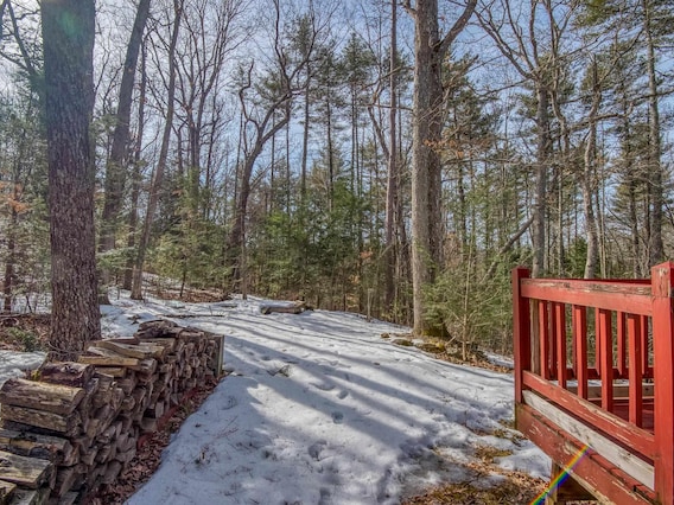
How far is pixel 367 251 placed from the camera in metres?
12.8

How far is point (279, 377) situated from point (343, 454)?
139 centimetres

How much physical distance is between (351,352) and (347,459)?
218cm

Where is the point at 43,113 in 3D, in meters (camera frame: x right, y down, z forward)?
(-4.65, -2.20, 6.01)

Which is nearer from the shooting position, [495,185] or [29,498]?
[29,498]

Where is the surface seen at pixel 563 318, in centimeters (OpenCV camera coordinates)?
(129, 38, 228)

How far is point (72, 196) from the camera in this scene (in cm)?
387

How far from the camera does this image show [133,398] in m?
2.85

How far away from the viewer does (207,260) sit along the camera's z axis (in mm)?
10670

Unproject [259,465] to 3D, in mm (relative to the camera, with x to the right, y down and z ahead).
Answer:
(-579, 1581, 2879)

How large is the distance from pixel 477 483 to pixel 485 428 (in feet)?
2.96

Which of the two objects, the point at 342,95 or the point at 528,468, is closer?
the point at 528,468

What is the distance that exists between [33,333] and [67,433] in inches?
141

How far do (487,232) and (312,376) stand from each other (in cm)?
316

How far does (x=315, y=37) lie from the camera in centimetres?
1196

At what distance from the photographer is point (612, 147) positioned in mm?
11354

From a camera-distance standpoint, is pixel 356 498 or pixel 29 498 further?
pixel 356 498

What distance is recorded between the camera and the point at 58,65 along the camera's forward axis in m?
3.86

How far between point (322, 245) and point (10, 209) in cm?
783

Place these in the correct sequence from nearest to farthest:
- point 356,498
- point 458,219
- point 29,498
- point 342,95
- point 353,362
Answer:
point 29,498 < point 356,498 < point 353,362 < point 458,219 < point 342,95

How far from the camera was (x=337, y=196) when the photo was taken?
39.1ft

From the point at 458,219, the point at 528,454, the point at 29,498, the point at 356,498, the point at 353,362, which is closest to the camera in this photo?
the point at 29,498

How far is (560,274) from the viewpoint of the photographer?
1656 centimetres
